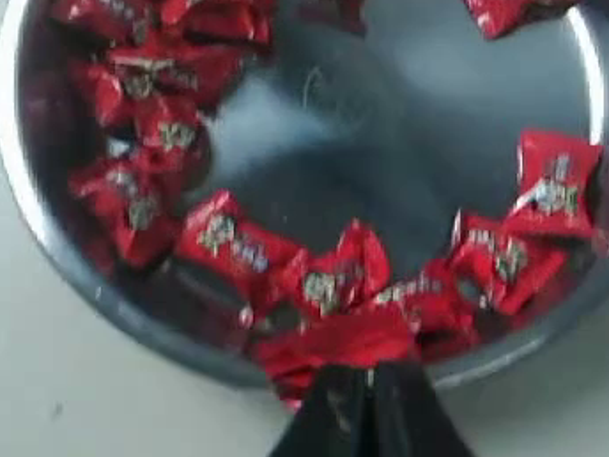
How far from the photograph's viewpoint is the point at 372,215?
1.035 ft

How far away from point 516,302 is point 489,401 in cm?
3.8

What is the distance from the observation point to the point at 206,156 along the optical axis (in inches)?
12.76

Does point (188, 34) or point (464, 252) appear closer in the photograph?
point (464, 252)

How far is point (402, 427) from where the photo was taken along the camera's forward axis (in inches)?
3.80

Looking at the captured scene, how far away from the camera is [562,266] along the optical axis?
29.0cm

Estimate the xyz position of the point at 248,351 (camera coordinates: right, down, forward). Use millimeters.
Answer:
(-17, 39, 281)

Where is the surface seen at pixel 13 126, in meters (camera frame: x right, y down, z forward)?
(-0.094, -0.033, 0.293)

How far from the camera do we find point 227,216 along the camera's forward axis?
0.304m

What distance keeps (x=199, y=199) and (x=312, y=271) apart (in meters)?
0.053

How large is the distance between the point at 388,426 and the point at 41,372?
238 mm

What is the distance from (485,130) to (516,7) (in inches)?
1.87

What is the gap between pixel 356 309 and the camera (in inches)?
11.71

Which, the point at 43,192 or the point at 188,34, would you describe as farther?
the point at 188,34

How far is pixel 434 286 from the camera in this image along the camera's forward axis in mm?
289

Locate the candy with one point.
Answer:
(340, 333)

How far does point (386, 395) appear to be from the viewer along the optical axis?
0.105 metres
